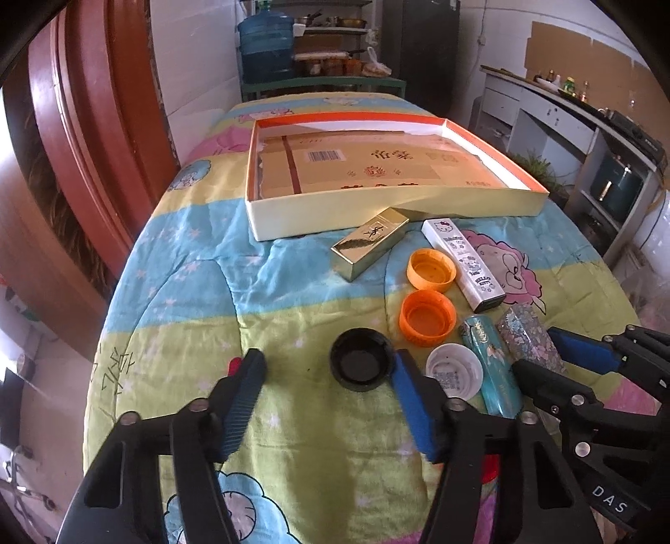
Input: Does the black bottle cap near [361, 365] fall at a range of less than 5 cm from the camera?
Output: nope
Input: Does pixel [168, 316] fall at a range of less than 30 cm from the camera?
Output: yep
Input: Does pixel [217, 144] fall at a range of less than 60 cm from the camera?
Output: yep
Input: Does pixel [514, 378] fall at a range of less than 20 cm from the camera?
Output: yep
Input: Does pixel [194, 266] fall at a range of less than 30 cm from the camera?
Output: yep
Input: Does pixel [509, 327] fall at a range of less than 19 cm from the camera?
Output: yep
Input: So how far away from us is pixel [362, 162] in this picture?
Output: 24.6 cm
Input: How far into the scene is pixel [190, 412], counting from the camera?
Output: 6.8 cm
